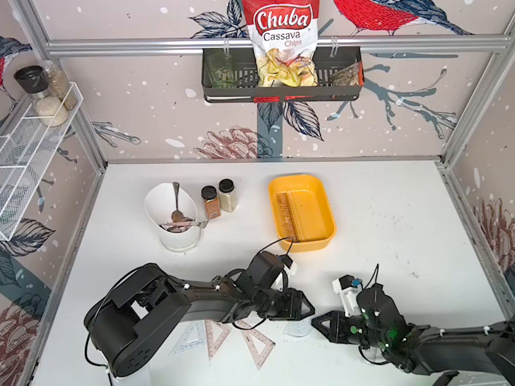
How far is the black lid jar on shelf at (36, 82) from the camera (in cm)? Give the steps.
Edges: (24, 67), (48, 98)
Real span ≈ 8.3 cm
Apparent span = √((48 - 24)² + (98 - 67)²) = 39 px
Focal length ≈ 360 px
Depth = focal length · real span / apparent span = 360 · 8.3 / 39 = 76.6 cm
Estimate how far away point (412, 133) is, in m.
1.219
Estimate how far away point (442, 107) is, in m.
1.154
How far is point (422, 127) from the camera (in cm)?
120.3
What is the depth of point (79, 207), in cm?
115.8
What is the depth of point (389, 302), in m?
0.691
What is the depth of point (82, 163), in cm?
118.8
